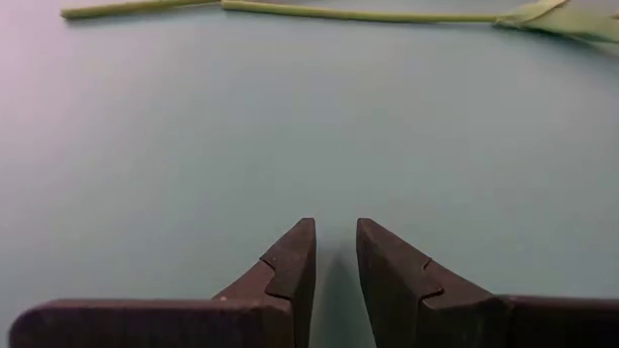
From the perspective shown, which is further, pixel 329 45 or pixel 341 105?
pixel 329 45

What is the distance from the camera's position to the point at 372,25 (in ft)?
0.606

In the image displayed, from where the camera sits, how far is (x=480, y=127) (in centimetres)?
15.8

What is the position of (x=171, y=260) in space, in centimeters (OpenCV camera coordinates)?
(-4.2, 2.7, 10.0)

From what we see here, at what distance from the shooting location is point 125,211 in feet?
0.344

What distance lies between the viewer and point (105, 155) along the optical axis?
0.114 m

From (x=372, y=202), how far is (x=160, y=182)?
77 mm

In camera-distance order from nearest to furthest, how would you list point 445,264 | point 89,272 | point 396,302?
point 396,302 < point 89,272 < point 445,264

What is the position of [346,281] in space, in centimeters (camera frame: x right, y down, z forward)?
(1.2, 3.6, 10.7)

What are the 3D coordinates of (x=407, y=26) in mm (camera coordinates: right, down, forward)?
(58, -86, 192)

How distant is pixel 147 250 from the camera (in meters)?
0.100

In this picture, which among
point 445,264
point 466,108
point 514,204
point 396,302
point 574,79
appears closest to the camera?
point 396,302

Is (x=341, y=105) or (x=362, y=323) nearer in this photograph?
(x=362, y=323)

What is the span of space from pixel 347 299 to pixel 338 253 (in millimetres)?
15

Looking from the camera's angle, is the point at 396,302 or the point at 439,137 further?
the point at 439,137

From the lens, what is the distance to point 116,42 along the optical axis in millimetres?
142

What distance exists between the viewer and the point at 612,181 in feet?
0.514

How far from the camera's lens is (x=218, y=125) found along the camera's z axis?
130mm

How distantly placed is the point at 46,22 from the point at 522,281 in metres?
0.220

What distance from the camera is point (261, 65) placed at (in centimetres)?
15.1

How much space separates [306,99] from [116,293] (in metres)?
0.102

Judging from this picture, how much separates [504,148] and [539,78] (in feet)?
0.235

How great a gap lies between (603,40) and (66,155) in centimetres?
30.3
